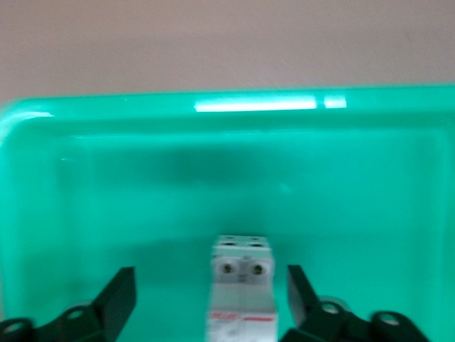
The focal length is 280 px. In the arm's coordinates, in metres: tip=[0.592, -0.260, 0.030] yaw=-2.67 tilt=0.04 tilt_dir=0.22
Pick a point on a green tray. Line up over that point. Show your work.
Green tray: at (114, 182)
Going straight down, the gripper lands at: (211, 272)
Gap right in the picture ≈ -0.075 m
Gap up in the picture ≈ 0.049 m
Picture right, in the arm's axes = (cos(yaw), sin(yaw)) = (cos(-2.67), sin(-2.67)) = (-0.891, -0.454)
Picture up, in the arm's axes = (-sin(yaw), cos(yaw)) = (0.454, -0.891)
Move = gap right * picture right + gap up * picture up = -0.075 * (-0.891, -0.454) + 0.049 * (0.454, -0.891) = (0.089, -0.010) m
Target = tip + move = (0.592, -0.260) + (0.089, -0.010) = (0.681, -0.270) m
Distance to move = sqrt(0.089^2 + (-0.010)^2) = 0.090 m
Lined up before moving (within 0.02 m)? 0.090 >= 0.02, so no
